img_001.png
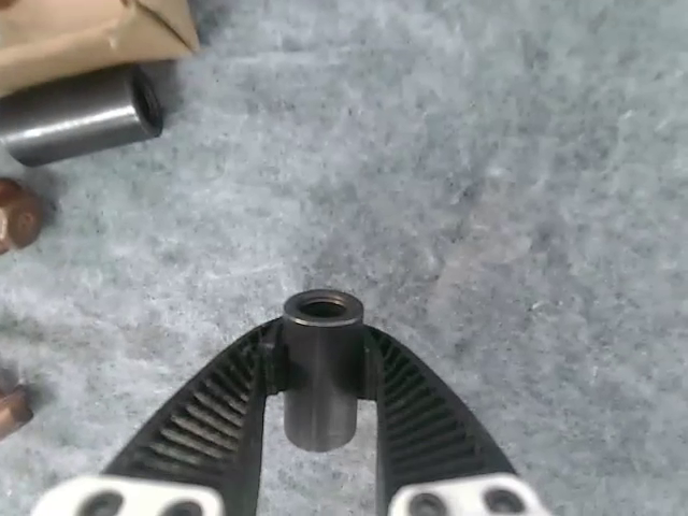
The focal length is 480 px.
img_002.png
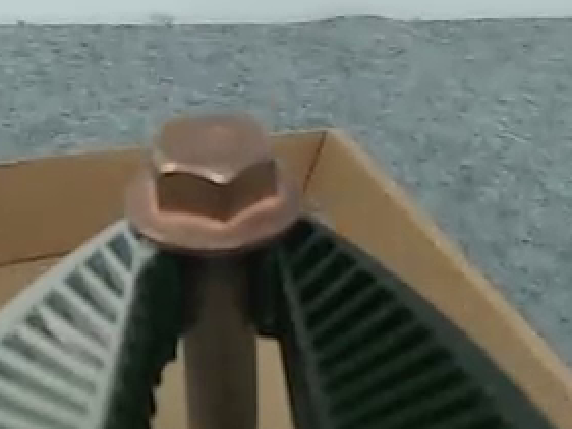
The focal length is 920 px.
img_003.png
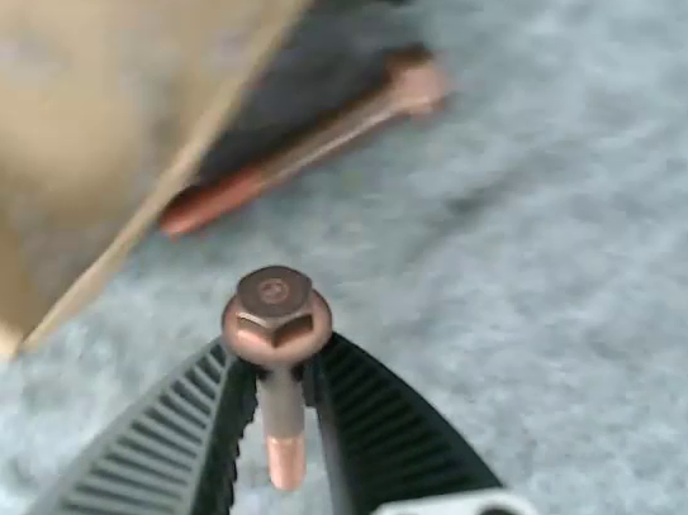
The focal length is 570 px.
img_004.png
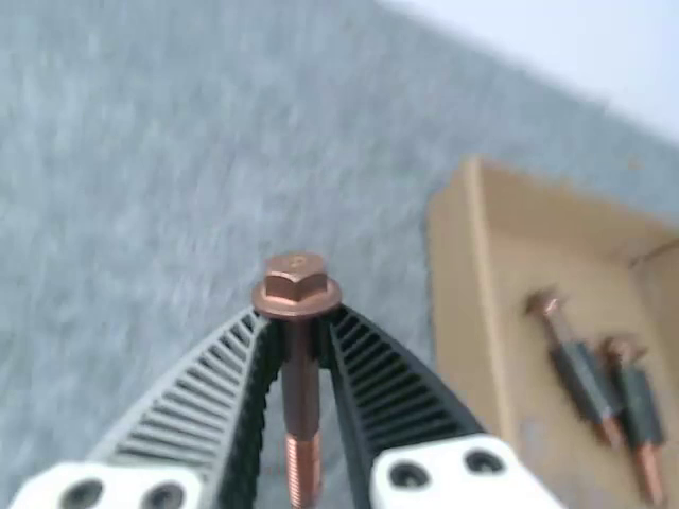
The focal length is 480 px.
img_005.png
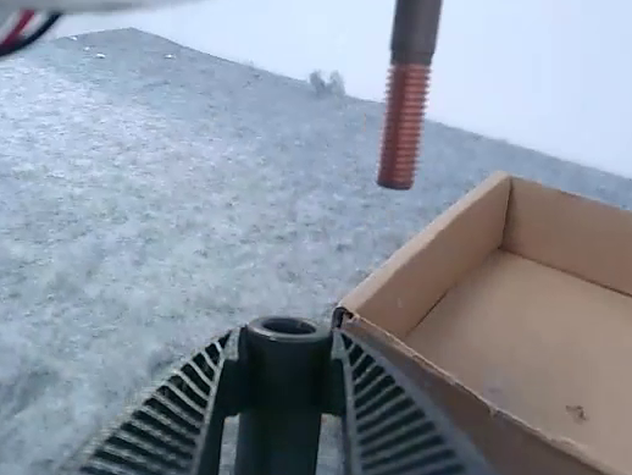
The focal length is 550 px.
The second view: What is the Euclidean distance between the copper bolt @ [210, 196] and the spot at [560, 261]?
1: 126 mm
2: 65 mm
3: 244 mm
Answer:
3
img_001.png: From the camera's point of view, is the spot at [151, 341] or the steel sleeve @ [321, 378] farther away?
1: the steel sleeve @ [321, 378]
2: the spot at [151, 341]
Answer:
2
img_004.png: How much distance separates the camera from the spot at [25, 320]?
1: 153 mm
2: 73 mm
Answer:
1
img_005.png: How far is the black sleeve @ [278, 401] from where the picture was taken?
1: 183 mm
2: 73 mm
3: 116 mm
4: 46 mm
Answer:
3
